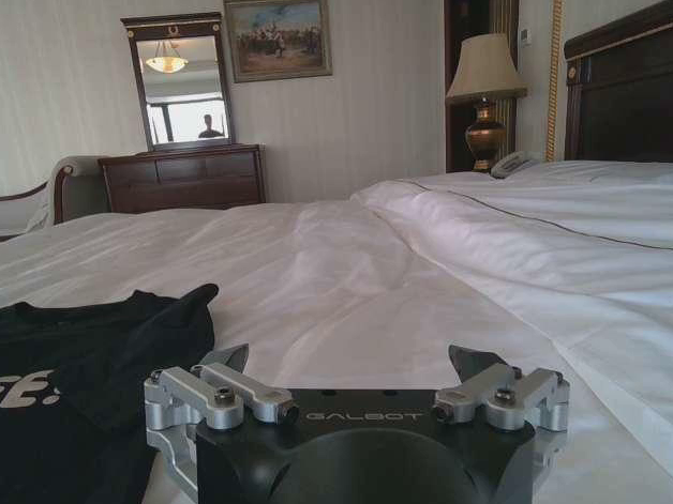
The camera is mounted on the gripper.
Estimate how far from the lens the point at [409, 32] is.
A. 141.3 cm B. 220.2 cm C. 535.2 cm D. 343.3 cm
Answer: D
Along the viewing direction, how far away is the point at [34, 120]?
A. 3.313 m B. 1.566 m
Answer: A
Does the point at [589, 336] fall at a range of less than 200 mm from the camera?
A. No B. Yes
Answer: A
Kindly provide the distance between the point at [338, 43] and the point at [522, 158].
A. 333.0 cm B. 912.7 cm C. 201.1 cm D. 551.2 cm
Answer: C
